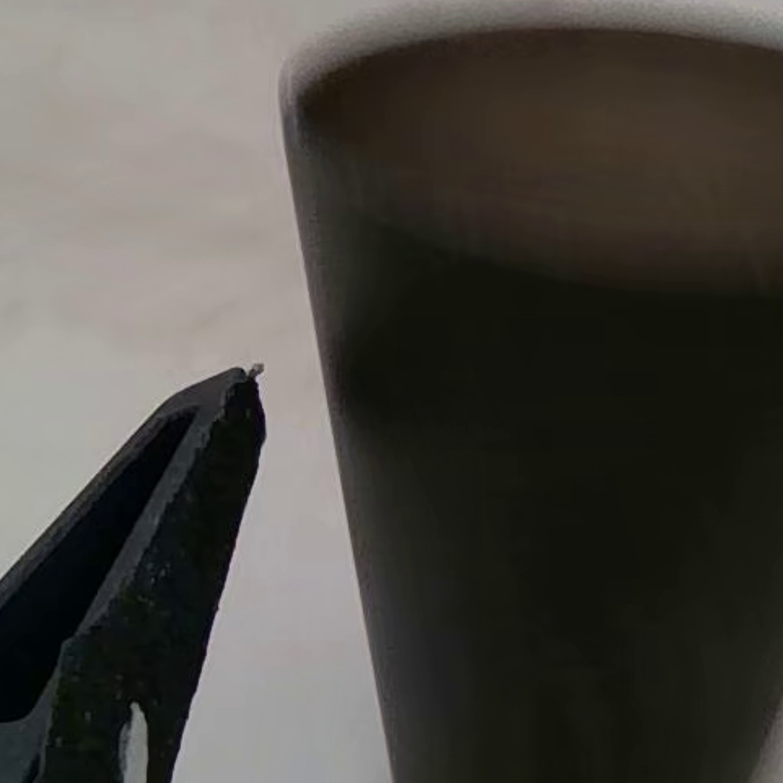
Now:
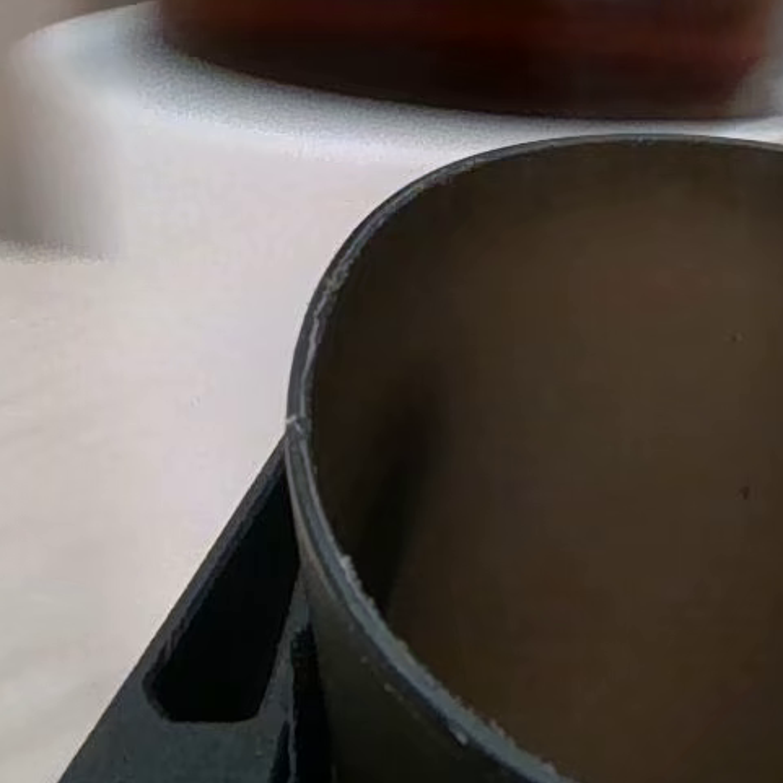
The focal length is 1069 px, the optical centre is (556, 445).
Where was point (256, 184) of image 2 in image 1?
out of view
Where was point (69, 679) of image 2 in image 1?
hidden
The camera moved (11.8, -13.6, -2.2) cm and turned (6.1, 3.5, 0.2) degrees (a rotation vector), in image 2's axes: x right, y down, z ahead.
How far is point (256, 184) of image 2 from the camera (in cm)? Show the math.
Match in image 1: out of view, so can't triangulate
Estimated depth ≈ 25.4 cm
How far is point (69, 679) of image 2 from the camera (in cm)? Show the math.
Match in image 1: hidden, so can't triangulate
Estimated depth ≈ 42.3 cm
